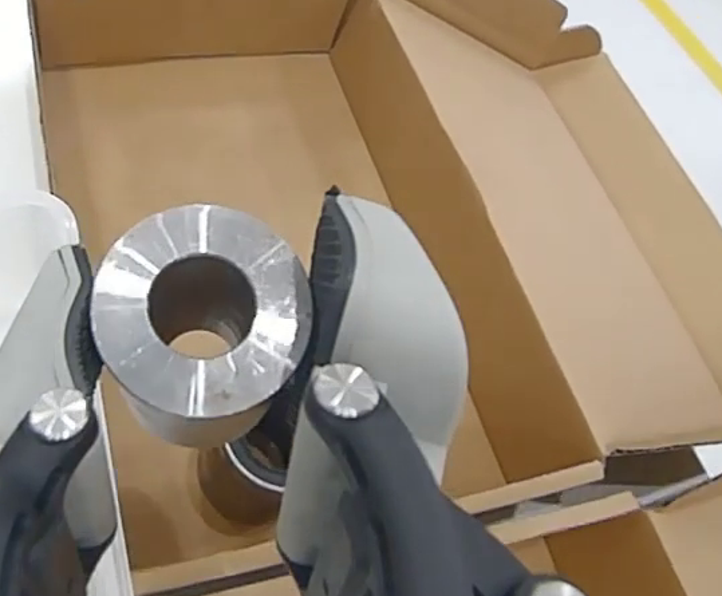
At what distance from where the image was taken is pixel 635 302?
17.28 inches

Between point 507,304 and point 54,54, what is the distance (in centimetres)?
30.3

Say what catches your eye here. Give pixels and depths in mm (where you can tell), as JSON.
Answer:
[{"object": "box floor", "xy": [193, 130], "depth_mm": 383}, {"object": "shiny metal ring", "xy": [200, 328]}]

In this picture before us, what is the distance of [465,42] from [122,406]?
0.343 meters

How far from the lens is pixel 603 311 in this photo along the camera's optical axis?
0.380 meters

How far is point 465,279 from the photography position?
35.9 centimetres

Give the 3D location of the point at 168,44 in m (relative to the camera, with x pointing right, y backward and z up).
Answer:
(-0.126, -0.389, 0.165)

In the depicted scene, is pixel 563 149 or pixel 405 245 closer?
pixel 405 245

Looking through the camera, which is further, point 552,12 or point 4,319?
point 552,12

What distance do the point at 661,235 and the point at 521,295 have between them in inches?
8.60

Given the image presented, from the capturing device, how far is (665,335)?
44.4 cm

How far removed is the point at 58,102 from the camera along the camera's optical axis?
359 millimetres

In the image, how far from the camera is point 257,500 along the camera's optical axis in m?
0.257

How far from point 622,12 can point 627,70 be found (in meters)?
0.244

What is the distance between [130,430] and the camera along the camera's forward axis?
295 millimetres

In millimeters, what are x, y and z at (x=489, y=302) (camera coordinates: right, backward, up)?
(62, -347, -1)

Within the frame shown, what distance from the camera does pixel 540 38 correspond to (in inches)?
20.36

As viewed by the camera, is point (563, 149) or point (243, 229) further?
point (563, 149)
